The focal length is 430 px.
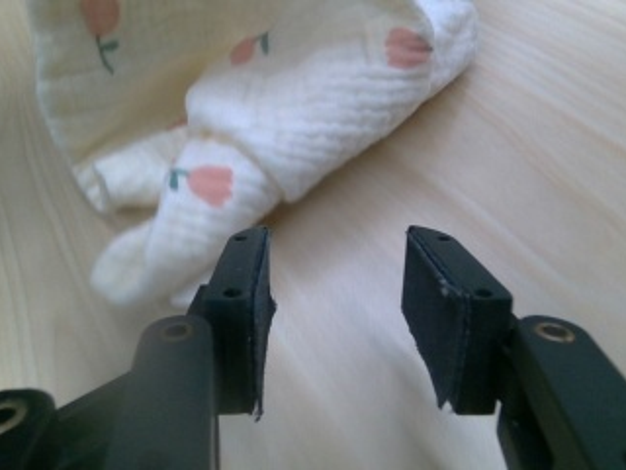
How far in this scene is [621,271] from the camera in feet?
0.463

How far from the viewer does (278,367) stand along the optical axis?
141 millimetres

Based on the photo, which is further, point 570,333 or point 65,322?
point 65,322

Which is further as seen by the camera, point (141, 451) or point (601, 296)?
point (601, 296)

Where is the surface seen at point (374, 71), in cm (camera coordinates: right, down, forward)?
(2.3, -6.1, 16.0)

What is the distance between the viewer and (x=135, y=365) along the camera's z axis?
6.0 centimetres

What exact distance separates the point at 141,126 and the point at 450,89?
0.143 m

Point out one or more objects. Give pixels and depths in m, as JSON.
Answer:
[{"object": "cream muslin cloth", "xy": [296, 89], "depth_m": 0.162}]

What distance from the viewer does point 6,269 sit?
18.5 cm

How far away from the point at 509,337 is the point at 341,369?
74mm

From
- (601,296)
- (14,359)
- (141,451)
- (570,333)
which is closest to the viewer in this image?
(141,451)

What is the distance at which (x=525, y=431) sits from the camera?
2.62 inches

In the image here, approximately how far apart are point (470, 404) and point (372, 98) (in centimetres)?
11.8

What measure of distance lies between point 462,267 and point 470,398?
0.024m

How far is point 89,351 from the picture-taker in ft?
0.511

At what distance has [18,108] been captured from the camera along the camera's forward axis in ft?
0.834

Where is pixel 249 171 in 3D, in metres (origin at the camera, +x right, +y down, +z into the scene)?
(-0.023, -0.023, 0.155)

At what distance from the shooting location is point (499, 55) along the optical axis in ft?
0.676
